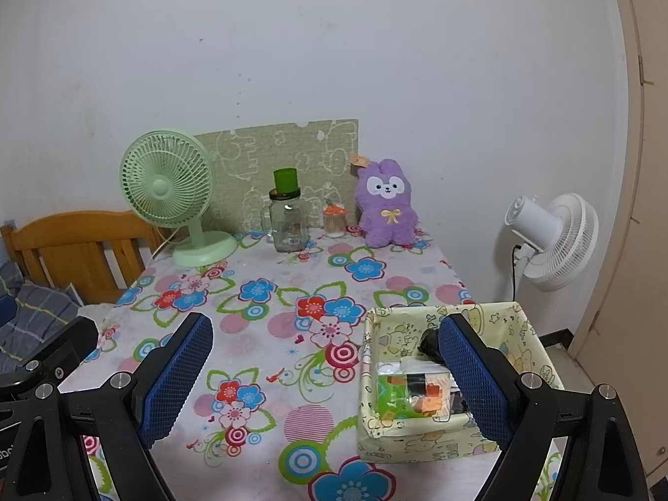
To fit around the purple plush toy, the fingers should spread 0.120m.
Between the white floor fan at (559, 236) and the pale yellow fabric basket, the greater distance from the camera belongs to the white floor fan.
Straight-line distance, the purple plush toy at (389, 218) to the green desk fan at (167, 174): 0.489m.
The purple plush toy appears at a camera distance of 0.683m.
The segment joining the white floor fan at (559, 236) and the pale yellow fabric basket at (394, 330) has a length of 0.621m.
